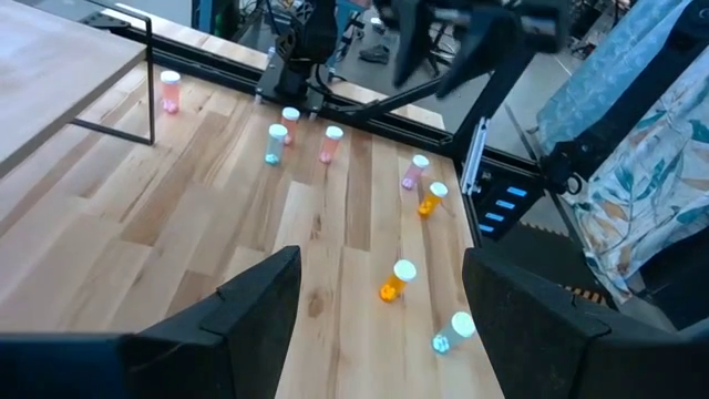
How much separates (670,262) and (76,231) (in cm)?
262.2

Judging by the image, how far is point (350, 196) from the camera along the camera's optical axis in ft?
1.911

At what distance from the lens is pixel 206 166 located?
0.524 m

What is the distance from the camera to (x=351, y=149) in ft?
2.216

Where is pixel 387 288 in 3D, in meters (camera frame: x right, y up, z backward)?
(0.039, -0.111, -0.463)

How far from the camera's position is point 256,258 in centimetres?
44.7

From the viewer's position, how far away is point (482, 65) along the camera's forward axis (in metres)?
0.347

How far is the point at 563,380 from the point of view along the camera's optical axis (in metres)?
0.065

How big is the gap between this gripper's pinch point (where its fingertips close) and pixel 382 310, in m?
0.366

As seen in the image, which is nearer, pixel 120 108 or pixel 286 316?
pixel 286 316

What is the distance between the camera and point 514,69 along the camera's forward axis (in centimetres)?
63.0

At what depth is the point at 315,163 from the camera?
0.611 m

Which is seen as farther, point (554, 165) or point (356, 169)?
point (554, 165)

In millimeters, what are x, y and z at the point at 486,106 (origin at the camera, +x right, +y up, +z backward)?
(249, 183, -684)

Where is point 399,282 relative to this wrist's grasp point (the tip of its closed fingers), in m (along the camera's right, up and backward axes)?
(0.042, -0.078, -0.328)

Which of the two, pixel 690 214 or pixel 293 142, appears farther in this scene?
pixel 690 214

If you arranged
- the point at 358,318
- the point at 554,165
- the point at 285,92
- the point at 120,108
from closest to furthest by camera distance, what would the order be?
1. the point at 358,318
2. the point at 120,108
3. the point at 285,92
4. the point at 554,165

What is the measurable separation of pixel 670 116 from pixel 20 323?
300.9 centimetres

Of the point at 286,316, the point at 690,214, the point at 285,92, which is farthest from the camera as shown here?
the point at 690,214

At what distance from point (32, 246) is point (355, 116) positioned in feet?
1.728

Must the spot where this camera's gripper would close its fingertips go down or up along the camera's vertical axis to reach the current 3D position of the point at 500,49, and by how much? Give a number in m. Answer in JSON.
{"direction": "up", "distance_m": 0.167}

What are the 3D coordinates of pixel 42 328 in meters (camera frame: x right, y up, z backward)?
(-0.287, -0.115, -0.324)

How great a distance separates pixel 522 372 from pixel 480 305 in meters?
0.020

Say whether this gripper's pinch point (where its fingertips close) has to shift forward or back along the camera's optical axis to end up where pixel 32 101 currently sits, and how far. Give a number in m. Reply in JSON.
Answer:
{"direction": "forward", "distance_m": 0.196}

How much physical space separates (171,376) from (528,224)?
92.71 inches

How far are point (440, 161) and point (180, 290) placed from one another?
1.794ft

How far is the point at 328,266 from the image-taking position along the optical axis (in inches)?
18.68
